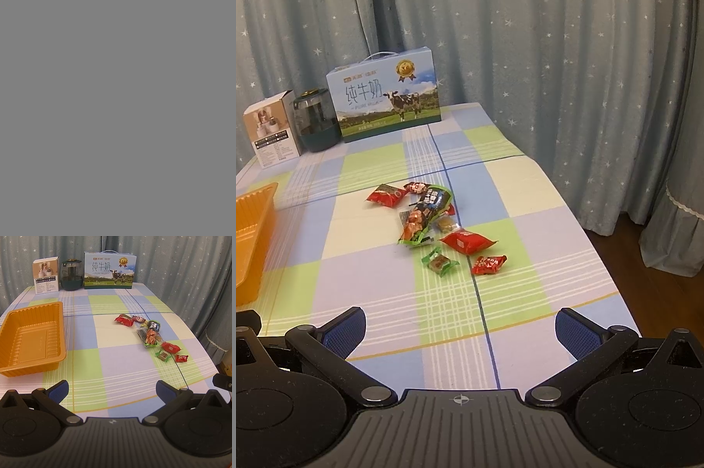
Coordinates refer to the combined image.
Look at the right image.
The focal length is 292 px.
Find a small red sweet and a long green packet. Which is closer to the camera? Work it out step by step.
Small red sweet: pixel (489, 264), depth ≈ 35.5 cm
Long green packet: pixel (425, 217), depth ≈ 40.0 cm
Comparison: 35.5 < 40.0
Closer: small red sweet
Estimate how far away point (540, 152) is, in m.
1.15
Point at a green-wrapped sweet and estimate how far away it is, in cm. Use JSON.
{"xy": [440, 262], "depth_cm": 37.0}
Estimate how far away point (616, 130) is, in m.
1.03
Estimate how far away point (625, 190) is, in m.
1.19
